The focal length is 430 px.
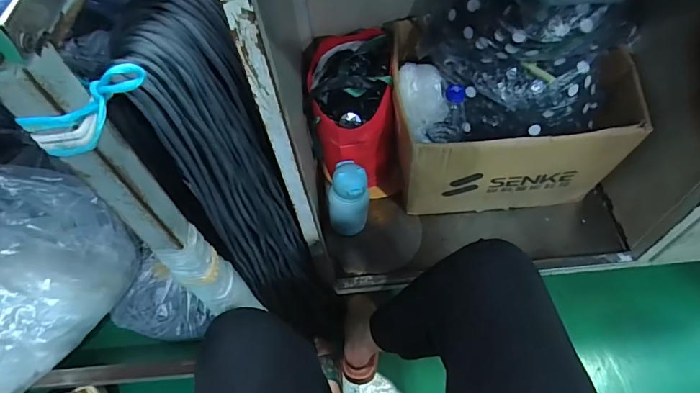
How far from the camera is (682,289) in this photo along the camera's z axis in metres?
0.89

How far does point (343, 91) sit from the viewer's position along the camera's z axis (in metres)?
0.78

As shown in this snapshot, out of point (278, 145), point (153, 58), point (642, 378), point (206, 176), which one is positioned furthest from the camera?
point (642, 378)

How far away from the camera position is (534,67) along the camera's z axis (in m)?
0.70

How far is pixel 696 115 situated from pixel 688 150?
0.190 feet

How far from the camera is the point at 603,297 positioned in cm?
87.7

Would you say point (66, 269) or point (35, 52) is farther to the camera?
point (66, 269)

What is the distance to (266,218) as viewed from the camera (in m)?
0.53

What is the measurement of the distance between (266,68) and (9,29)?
0.688 ft

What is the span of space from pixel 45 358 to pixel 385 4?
94.2 cm

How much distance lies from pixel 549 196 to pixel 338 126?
1.579ft

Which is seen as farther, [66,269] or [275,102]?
[66,269]

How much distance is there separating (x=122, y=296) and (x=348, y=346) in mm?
485

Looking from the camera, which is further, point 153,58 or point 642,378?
point 642,378

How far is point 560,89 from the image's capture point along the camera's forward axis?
686 millimetres

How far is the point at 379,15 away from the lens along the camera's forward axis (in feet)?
2.91

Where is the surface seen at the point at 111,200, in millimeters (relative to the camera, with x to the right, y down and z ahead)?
(-180, 3, 323)

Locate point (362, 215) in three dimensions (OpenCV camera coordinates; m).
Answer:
(0.026, 0.039, 0.881)

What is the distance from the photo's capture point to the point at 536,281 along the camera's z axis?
0.51 metres

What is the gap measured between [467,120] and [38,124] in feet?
2.16

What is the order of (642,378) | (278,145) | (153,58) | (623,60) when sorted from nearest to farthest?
(153,58) → (278,145) → (623,60) → (642,378)

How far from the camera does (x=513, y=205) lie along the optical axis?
3.077ft

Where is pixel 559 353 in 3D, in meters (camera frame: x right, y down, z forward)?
(0.228, 0.170, 0.465)
